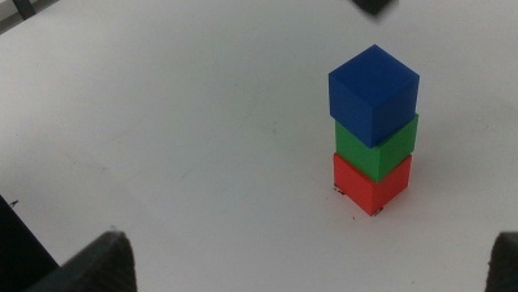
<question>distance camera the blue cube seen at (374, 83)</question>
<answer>0.428 m.</answer>
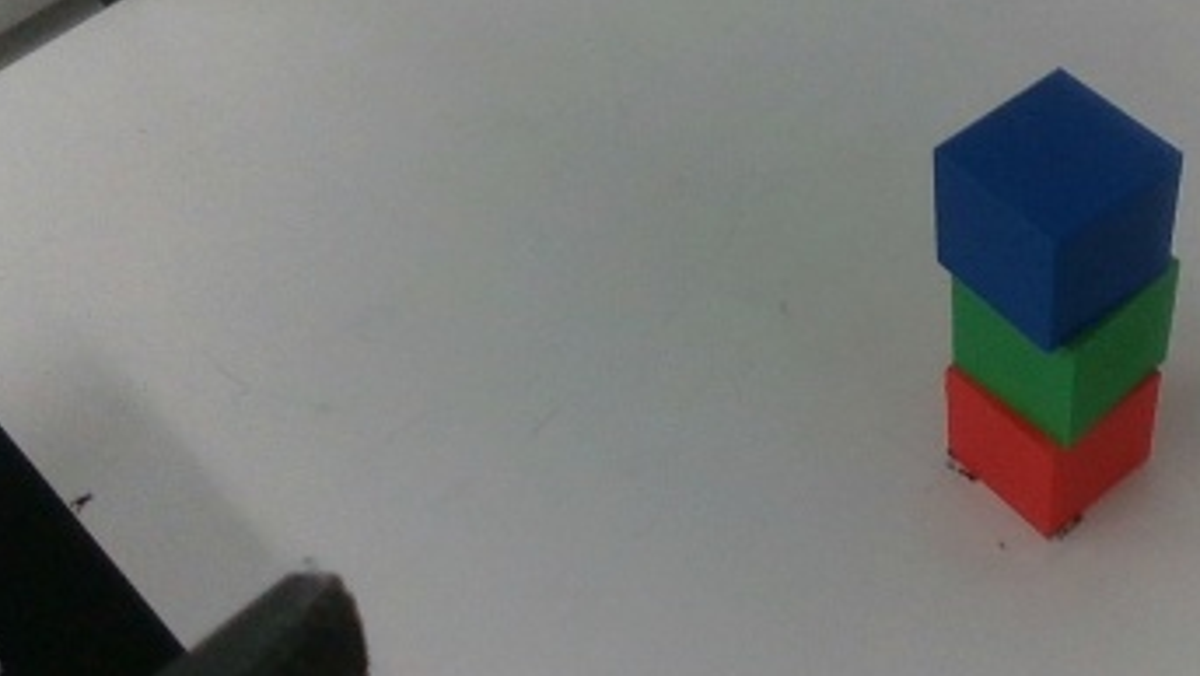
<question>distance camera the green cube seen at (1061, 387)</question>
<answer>0.467 m.</answer>
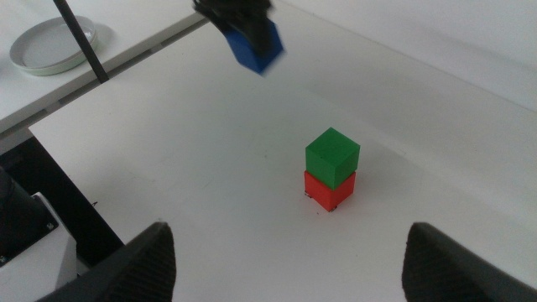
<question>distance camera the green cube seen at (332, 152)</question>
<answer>0.462 m.</answer>
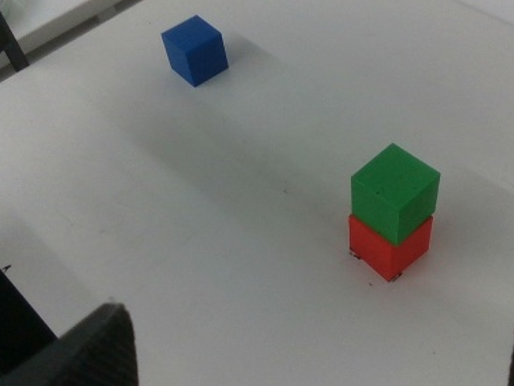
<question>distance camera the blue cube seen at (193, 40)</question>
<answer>0.685 m.</answer>
